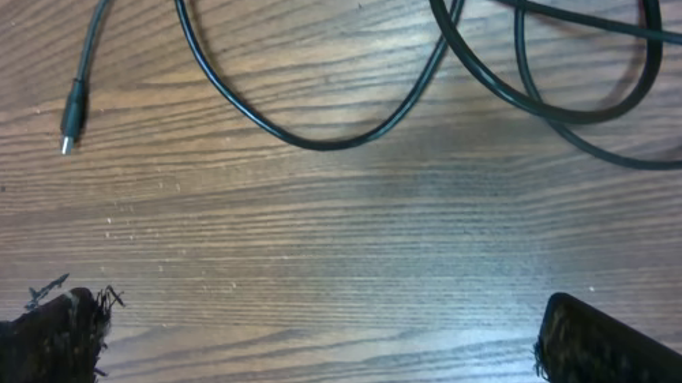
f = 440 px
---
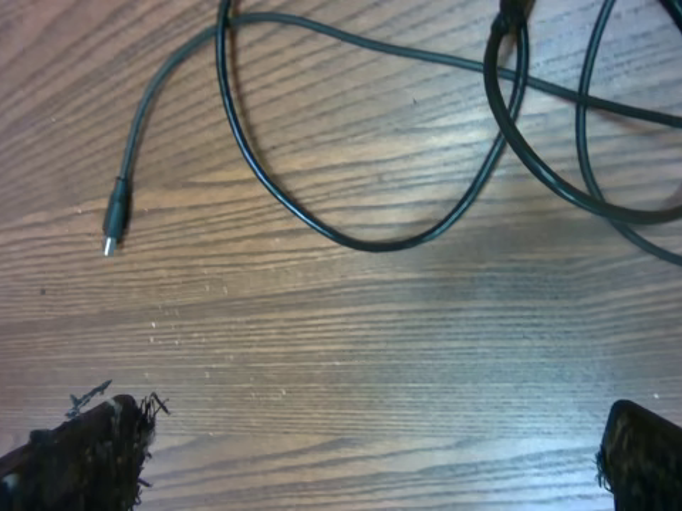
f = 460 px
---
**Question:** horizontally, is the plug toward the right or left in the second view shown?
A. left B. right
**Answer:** A

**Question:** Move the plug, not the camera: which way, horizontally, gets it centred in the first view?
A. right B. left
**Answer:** A

